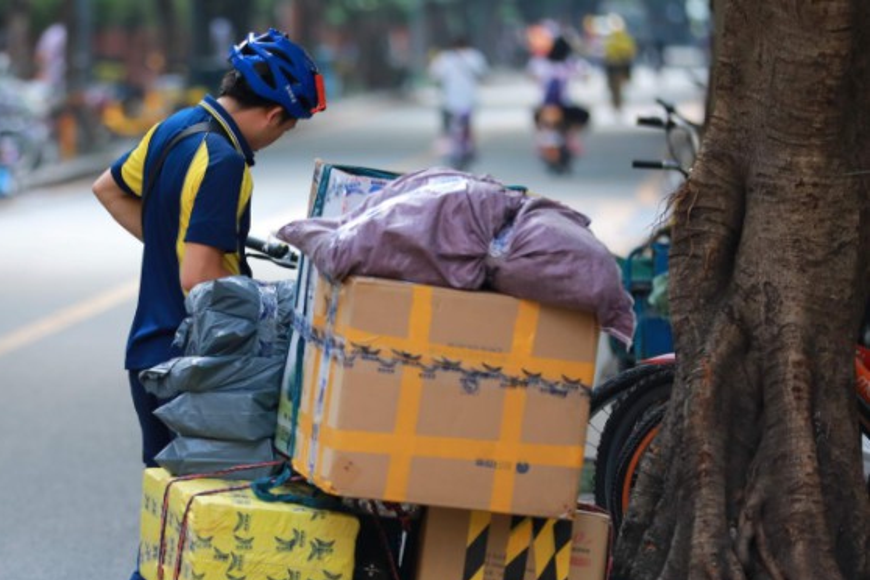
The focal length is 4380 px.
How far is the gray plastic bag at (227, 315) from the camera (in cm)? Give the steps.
Endpoints: (178, 327), (291, 326)
True span ≈ 28.2 cm
Apparent span = sqrt((291 - 178)^2 + (327 - 326)^2) = 113 px
Depth = focal length * true span / apparent span = 4380 * 28.2 / 113 = 1093.1 cm
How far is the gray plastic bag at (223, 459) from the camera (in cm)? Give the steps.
Endpoints: (155, 456), (276, 459)
True span ≈ 30.1 cm
Apparent span = sqrt((276 - 155)^2 + (459 - 456)^2) = 121 px
Depth = focal length * true span / apparent span = 4380 * 30.1 / 121 = 1089.6 cm
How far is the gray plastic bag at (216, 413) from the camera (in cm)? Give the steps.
Endpoints: (154, 414), (277, 415)
True span ≈ 30.6 cm
Apparent span = sqrt((277 - 154)^2 + (415 - 414)^2) = 123 px
Depth = focal length * true span / apparent span = 4380 * 30.6 / 123 = 1089.7 cm
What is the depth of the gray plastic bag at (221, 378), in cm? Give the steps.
Endpoints: (139, 379), (284, 369)
True span ≈ 36.4 cm
Apparent span = sqrt((284 - 139)^2 + (379 - 369)^2) = 145 px
Depth = focal length * true span / apparent span = 4380 * 36.4 / 145 = 1099.5 cm
